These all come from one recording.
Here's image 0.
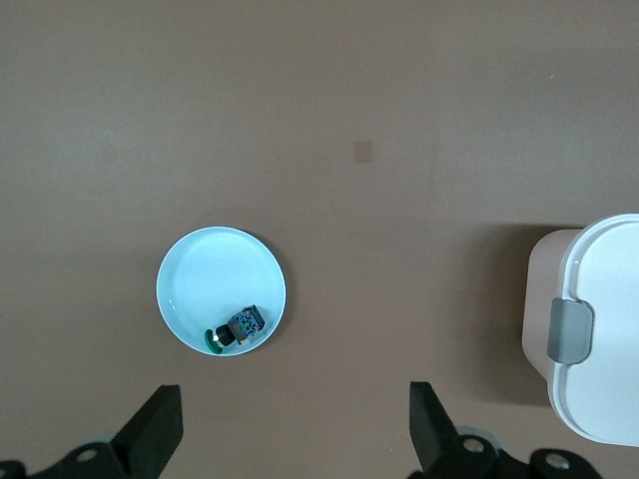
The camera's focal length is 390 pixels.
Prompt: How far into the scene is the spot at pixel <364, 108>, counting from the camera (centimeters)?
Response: It's 52.3 centimetres away.

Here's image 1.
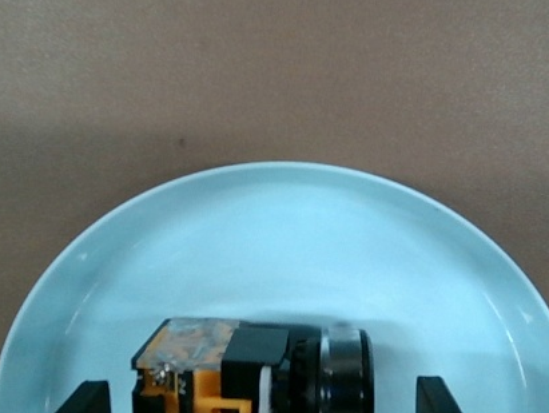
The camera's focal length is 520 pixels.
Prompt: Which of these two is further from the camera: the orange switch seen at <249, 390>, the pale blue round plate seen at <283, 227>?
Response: The more distant is the pale blue round plate.

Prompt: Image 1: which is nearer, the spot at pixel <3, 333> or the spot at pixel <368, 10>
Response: The spot at pixel <368, 10>.

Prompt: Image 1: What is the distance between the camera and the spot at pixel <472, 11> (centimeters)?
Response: 15.7 centimetres from the camera.

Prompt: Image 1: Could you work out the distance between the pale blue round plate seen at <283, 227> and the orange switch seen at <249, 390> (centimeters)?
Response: About 5.2 centimetres apart.

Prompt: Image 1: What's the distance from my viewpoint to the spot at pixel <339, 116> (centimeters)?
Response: Its depth is about 16.6 centimetres.

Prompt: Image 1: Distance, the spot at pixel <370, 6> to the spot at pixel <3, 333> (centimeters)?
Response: About 16.8 centimetres apart.

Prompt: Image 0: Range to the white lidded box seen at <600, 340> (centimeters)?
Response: The depth is 37.8 centimetres.

